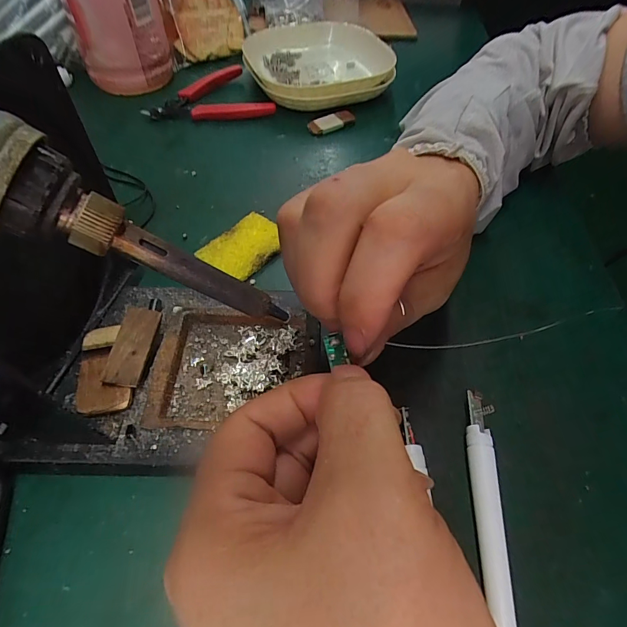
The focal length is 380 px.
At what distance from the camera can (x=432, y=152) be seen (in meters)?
0.23

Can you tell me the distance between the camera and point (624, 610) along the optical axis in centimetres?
15.0

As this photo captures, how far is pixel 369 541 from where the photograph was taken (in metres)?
0.07

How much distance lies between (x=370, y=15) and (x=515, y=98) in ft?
1.41

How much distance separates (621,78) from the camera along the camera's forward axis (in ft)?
0.81

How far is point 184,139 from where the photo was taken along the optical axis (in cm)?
33.1

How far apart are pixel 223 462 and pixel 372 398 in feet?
0.15

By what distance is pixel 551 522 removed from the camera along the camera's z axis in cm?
16.7

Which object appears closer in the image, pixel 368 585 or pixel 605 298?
pixel 368 585

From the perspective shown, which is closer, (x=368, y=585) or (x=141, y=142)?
(x=368, y=585)

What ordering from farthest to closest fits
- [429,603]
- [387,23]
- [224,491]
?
1. [387,23]
2. [224,491]
3. [429,603]

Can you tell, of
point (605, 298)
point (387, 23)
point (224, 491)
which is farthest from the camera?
point (387, 23)

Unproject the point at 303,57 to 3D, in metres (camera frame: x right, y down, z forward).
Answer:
(-0.011, -0.285, 0.426)

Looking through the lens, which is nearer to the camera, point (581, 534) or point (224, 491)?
point (224, 491)

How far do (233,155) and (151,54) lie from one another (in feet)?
0.48

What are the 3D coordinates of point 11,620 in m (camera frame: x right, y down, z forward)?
(-0.113, 0.115, 0.143)

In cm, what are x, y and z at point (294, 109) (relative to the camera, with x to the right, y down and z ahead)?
(-1.8, -19.4, 36.5)

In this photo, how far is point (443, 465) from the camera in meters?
0.18

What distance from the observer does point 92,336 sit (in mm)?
196

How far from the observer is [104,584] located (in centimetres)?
15.1

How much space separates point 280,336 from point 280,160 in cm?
18.1

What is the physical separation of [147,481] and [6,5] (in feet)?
1.46

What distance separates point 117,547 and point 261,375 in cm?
9.3
